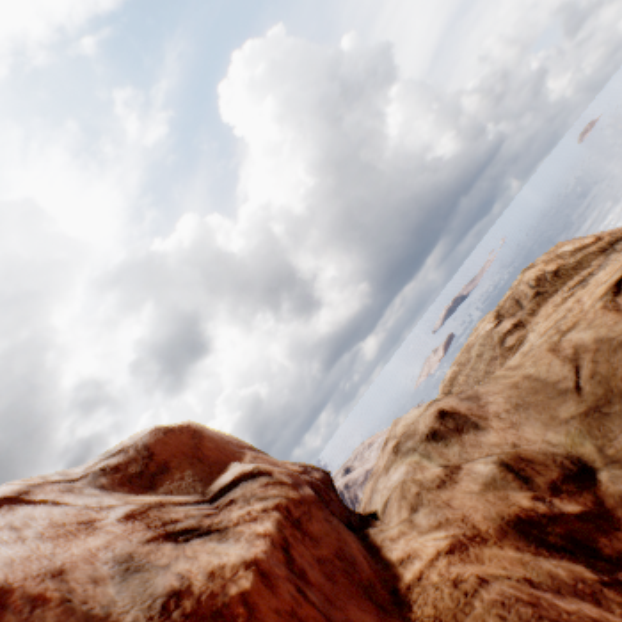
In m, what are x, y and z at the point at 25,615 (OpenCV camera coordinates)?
(-1.93, 2.06, 3.89)

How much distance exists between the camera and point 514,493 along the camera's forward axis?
670cm

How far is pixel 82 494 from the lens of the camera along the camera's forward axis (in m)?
6.76

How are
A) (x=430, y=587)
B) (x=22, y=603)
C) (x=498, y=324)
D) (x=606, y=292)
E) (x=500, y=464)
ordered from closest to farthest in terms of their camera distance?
(x=22, y=603) < (x=430, y=587) < (x=500, y=464) < (x=606, y=292) < (x=498, y=324)

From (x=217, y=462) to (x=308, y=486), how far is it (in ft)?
4.63

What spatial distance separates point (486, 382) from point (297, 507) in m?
4.88

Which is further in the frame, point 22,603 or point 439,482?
point 439,482

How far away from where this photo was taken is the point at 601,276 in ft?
31.8

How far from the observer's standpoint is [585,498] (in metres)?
6.30

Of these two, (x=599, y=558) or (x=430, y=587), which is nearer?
(x=430, y=587)

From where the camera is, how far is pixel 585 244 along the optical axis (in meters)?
11.7

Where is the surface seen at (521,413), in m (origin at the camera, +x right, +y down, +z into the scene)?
(3.05, 1.47, 8.34)

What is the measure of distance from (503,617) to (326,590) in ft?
4.70

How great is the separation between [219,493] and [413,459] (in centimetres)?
339

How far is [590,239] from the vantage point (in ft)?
38.5

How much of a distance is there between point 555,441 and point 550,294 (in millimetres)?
4794

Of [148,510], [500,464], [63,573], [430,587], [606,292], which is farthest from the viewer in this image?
[606,292]

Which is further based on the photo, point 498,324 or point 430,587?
point 498,324

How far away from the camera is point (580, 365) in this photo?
7905 millimetres

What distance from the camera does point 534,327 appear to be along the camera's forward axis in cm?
1108

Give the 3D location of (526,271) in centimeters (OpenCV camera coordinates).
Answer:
(484, -91, 1280)

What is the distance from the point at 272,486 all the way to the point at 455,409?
12.9ft

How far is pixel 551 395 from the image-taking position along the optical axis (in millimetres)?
8160
